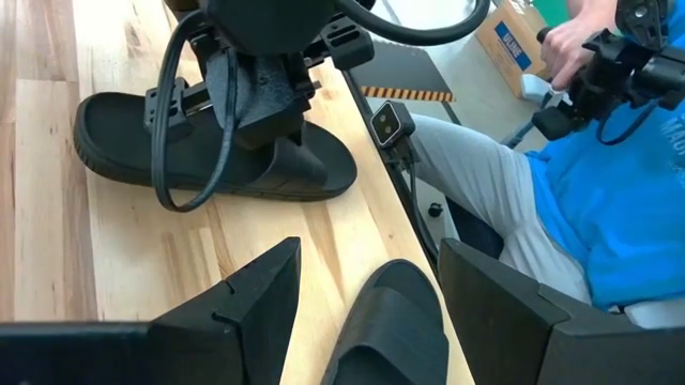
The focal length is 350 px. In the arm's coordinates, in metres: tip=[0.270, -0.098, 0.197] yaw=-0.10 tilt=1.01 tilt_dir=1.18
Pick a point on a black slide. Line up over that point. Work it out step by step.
Black slide: pixel (391, 351)
Going straight down, the gripper lands at: (242, 360)
Error right in the image ≈ 0.106 m
Error up in the image ≈ 0.008 m
Image right, in the arm's axes = (cos(yaw), sin(yaw)) = (cos(-0.10), sin(-0.10)) = (0.995, -0.100)
Image up, in the arm's axes = (-sin(yaw), cos(yaw)) = (0.100, 0.995)
Move = error right × image right + error up × image up = 0.106 × (0.995, -0.100) + 0.008 × (0.100, 0.995) = (0.106, -0.003) m
Target = tip + move = (0.270, -0.098) + (0.106, -0.003) = (0.376, -0.101) m
Length of the move = √(0.106² + (-0.003)²) = 0.106 m
Lined up already (within 0.02 m)? 0.106 ≥ 0.02, so no
